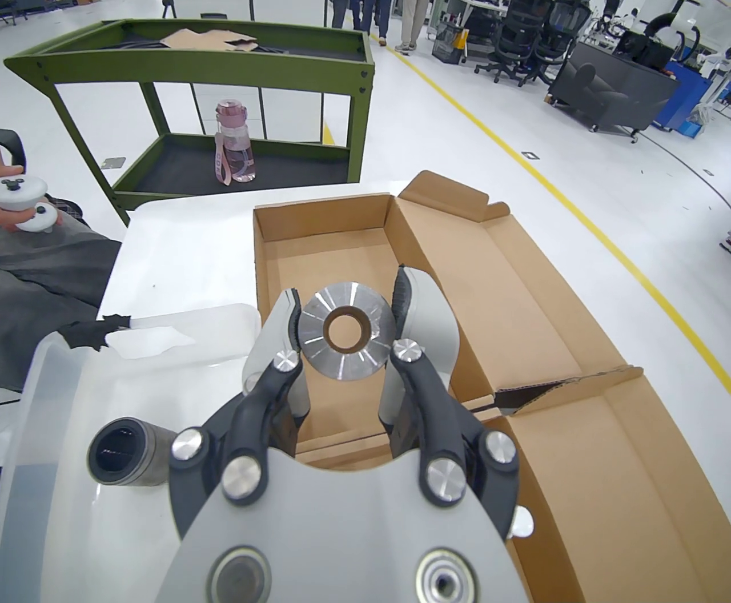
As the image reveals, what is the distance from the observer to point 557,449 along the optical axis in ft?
0.800

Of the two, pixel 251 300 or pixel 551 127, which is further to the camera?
pixel 551 127

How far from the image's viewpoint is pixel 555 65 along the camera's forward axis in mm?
3083

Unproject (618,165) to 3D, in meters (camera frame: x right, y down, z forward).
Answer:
(2.230, -1.051, 2.138)

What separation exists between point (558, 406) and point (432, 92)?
3166mm

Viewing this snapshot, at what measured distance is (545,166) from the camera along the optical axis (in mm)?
1929

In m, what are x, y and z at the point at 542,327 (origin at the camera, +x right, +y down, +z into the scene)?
(0.264, 0.054, 0.378)

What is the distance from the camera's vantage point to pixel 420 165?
5.726 ft

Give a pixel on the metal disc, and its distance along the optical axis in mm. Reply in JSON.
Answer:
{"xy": [369, 357], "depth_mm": 114}

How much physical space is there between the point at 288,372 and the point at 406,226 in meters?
0.343

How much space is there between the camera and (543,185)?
176.2 cm

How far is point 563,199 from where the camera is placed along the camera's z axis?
1681mm

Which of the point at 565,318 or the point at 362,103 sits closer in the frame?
the point at 565,318

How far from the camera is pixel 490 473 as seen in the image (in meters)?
0.064

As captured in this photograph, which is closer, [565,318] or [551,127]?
[565,318]

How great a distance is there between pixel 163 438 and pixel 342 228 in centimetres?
35.7

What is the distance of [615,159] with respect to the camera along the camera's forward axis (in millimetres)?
2209

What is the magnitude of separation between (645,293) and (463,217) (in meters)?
1.488
